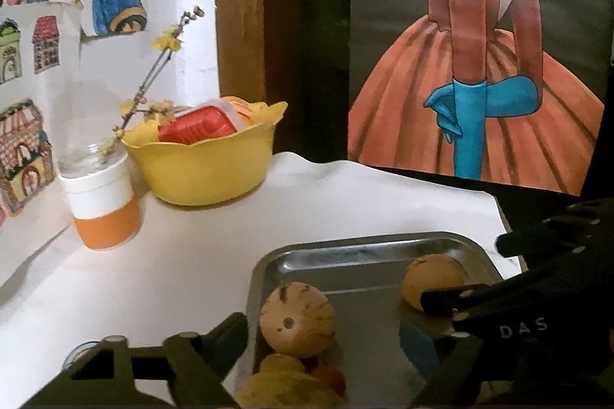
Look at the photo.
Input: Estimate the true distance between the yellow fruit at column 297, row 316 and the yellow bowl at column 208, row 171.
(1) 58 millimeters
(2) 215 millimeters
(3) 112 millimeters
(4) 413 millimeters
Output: 2
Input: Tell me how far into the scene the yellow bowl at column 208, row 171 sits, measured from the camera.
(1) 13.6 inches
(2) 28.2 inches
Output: 1
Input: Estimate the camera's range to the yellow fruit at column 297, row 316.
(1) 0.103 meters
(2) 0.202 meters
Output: 2
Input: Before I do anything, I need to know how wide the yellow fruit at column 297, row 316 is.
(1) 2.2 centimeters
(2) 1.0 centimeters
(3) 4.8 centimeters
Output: 3
